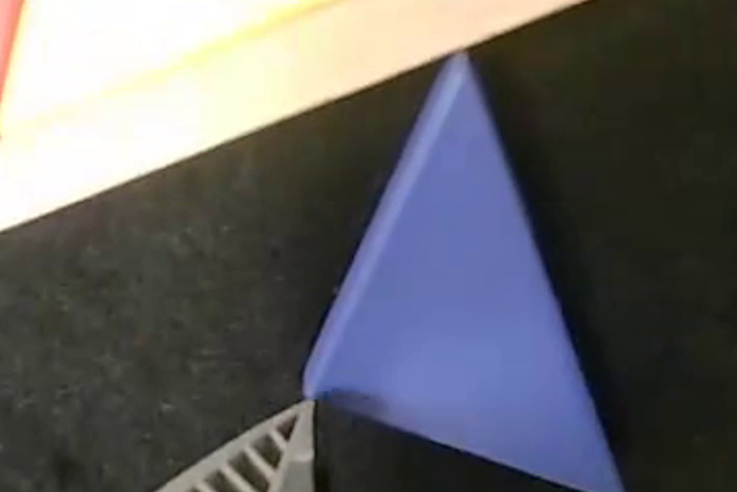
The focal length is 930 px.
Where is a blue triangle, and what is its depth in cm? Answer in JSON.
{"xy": [460, 322], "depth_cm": 11.9}
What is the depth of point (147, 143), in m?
0.11
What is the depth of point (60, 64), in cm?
10.6
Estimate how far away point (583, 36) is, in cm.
10.8
